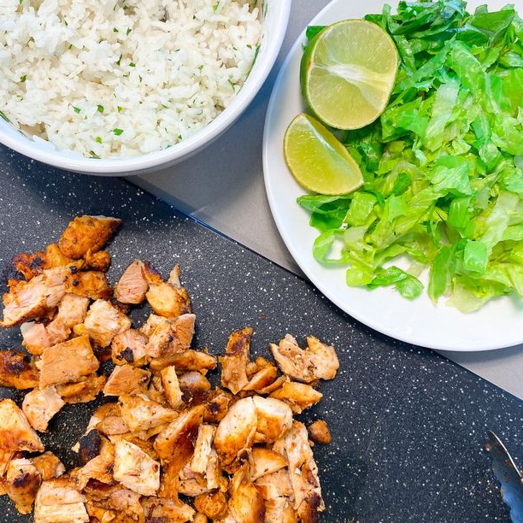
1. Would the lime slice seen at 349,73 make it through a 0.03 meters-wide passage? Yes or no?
No.
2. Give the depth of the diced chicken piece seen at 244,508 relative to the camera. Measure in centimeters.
43.3 centimeters.
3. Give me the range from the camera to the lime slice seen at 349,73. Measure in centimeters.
42.9 centimeters.
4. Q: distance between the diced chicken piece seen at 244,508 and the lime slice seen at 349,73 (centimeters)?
20.4 centimeters.
